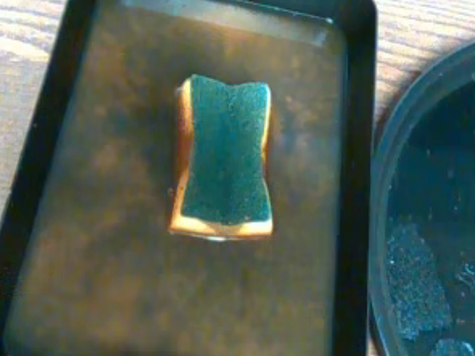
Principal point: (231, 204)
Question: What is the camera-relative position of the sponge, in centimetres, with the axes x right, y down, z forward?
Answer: -0.5, -0.1, 28.0

